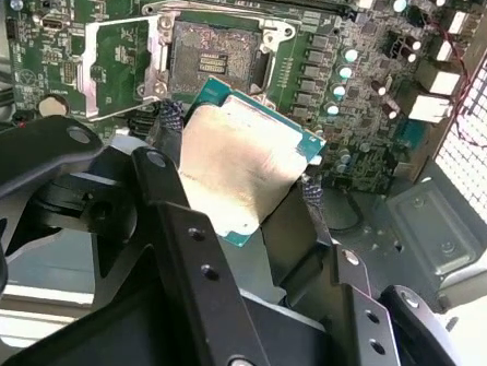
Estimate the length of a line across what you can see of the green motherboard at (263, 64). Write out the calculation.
Real span ≈ 28.6 cm
Edges: (12, 64), (417, 64)
Span in the image = 417 − 12 = 405 px
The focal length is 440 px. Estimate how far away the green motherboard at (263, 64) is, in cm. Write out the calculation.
Depth = focal length × real span / span in the image = 440 × 28.6 / 405 = 31.1 cm
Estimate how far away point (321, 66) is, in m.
0.302
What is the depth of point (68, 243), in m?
0.267
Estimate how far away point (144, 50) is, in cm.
30.1
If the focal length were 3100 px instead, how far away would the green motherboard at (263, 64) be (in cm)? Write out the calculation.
Depth = focal length × real span / span in the image = 3100 × 28.6 / 405 = 218.9 cm
